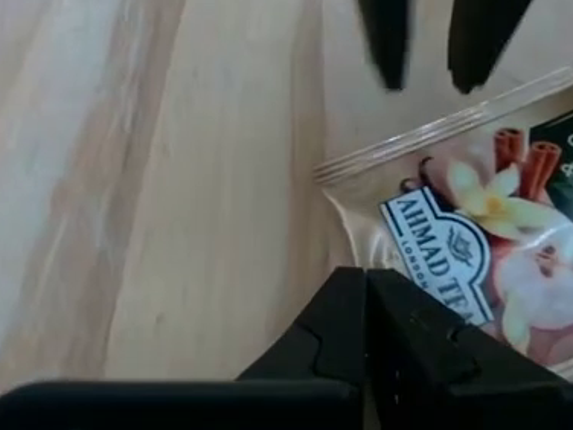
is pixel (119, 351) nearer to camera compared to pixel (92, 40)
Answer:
Yes
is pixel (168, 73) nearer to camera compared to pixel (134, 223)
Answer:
No
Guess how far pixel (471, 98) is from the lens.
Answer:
Approximately 11.9 centimetres
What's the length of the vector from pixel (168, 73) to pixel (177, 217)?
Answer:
Approximately 4.2 centimetres
